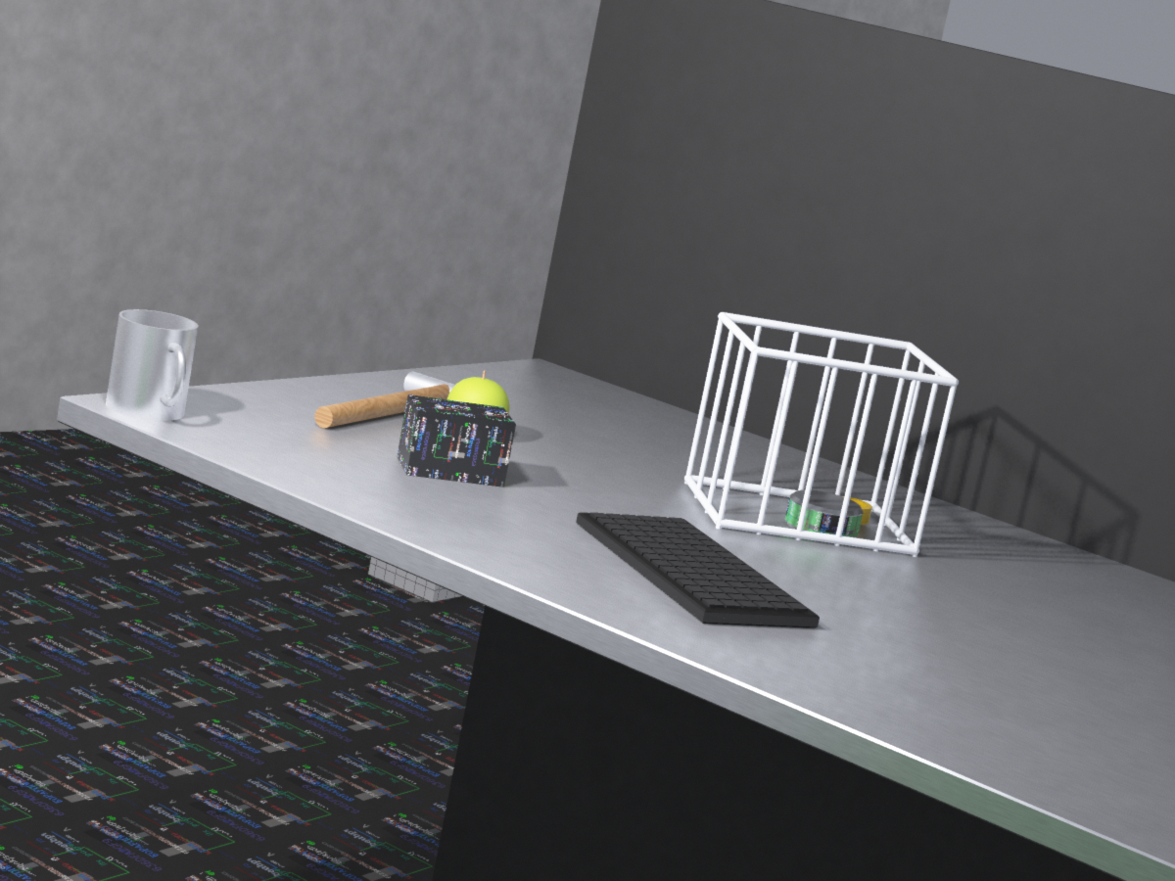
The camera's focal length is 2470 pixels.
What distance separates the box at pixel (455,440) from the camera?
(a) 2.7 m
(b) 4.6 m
a
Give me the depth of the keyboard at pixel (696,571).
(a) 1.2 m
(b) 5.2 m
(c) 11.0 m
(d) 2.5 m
d
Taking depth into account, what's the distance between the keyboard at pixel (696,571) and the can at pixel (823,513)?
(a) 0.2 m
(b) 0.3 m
b
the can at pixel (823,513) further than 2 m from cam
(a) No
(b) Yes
b
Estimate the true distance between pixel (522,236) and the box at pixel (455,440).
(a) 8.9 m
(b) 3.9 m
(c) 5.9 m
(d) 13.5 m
b
